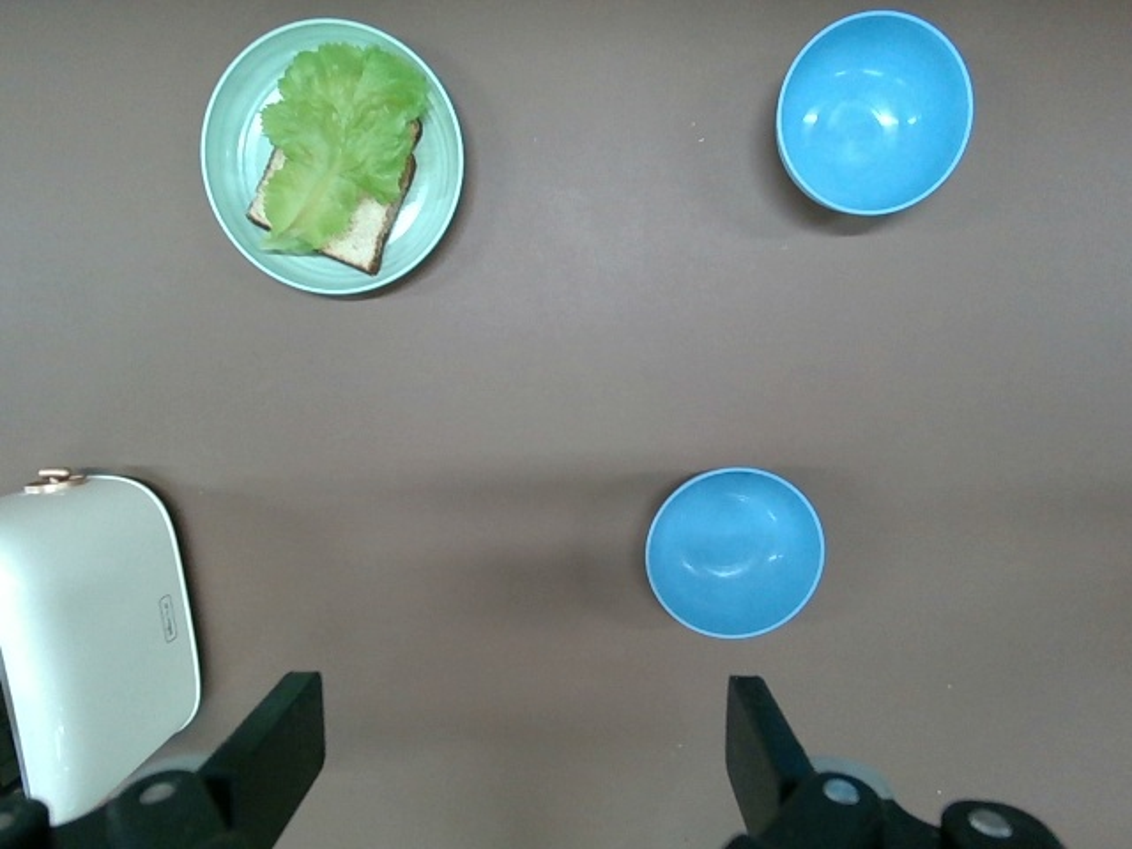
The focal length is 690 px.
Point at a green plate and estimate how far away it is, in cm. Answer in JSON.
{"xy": [234, 142], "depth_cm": 52.2}
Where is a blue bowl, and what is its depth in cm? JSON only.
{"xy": [874, 119], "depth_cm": 50.6}
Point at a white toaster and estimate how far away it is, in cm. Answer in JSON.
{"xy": [99, 667], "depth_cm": 46.9}
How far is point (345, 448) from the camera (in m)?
0.56
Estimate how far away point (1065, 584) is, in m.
0.56
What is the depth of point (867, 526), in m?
0.56
